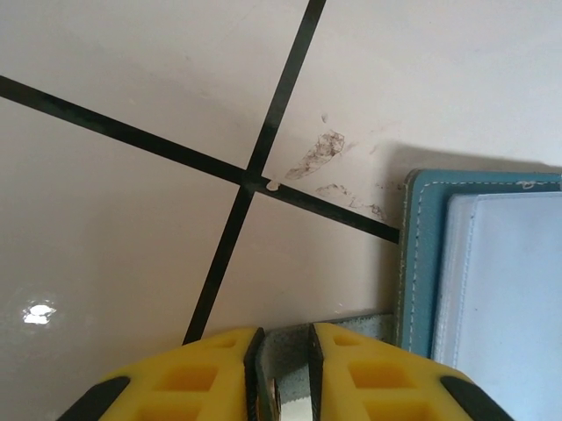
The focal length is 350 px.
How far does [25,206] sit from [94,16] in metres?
0.042

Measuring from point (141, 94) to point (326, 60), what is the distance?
45mm

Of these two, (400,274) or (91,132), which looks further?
(400,274)

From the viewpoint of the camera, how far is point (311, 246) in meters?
0.092

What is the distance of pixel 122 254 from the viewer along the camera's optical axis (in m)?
0.079

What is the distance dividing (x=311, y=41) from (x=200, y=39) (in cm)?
2.6

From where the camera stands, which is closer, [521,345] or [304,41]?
[304,41]

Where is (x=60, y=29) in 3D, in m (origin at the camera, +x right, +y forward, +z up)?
(-0.045, 0.070, 0.037)

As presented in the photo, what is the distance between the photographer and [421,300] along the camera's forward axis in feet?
0.310

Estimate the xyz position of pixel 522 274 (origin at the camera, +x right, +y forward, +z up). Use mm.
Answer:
(76, 107, -19)

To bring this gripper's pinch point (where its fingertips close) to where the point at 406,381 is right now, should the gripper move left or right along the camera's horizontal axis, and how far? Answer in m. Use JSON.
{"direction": "right", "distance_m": 0.022}

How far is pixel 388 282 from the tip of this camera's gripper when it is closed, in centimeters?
3.4

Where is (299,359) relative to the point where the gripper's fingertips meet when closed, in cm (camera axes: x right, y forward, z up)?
(0.4, 0.0, -0.6)

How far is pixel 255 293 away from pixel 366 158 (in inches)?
1.81

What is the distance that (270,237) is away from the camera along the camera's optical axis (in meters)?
0.088

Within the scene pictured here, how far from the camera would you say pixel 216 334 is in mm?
88

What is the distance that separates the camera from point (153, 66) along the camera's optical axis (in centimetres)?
7.6

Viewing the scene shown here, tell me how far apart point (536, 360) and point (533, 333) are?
11 millimetres

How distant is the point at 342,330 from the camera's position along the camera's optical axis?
0.084m

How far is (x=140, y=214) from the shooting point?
7.9cm

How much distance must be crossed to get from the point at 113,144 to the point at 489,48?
10.4 centimetres

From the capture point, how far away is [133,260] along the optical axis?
0.263 ft

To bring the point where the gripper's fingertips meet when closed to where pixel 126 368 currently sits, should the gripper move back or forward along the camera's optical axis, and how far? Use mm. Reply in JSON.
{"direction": "back", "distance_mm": 27}

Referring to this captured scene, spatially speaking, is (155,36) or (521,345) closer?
(155,36)

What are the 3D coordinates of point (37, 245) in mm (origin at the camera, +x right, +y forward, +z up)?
(-52, 74, -7)
